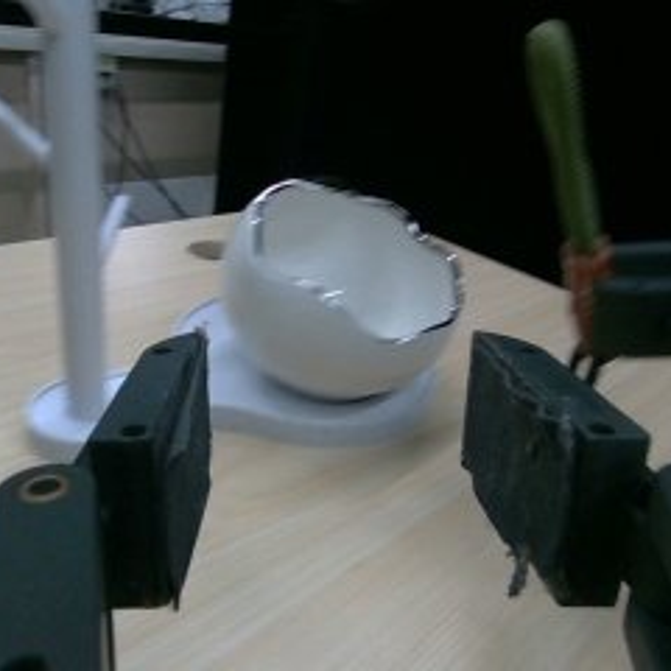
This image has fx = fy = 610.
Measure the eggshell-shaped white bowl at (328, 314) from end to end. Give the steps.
True size ~ 12.2 cm
Endpoints: (227, 246), (445, 340)
Size in pixels = sqrt((445 - 227)**2 + (340 - 246)**2) = 237 px
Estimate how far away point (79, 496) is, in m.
0.066
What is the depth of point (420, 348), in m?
0.302
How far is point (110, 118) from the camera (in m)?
1.667
